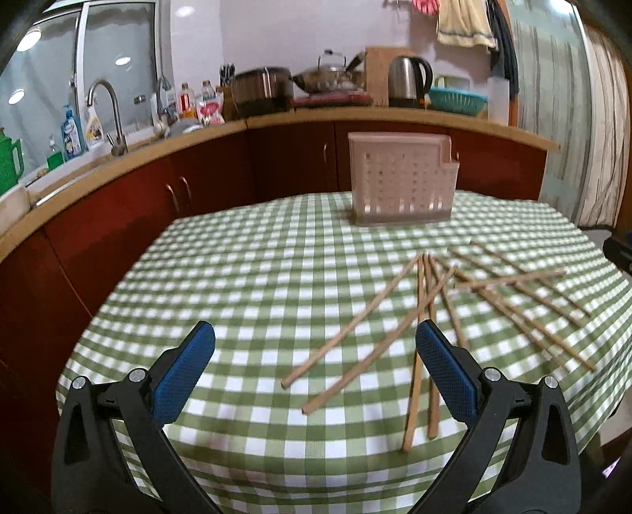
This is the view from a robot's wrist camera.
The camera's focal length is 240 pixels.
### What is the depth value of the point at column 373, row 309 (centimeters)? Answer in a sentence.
The point at column 373, row 309 appears at a camera distance of 24.6 centimetres.

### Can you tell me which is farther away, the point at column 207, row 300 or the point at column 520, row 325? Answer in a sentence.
Between the point at column 207, row 300 and the point at column 520, row 325, the object deeper in the scene is the point at column 207, row 300.

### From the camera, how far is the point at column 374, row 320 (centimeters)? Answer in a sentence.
Looking through the camera, the point at column 374, row 320 is about 23.4 centimetres away.

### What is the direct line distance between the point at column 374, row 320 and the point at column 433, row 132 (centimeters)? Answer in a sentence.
The 3D distance between the point at column 374, row 320 and the point at column 433, row 132 comes to 64.2 centimetres.

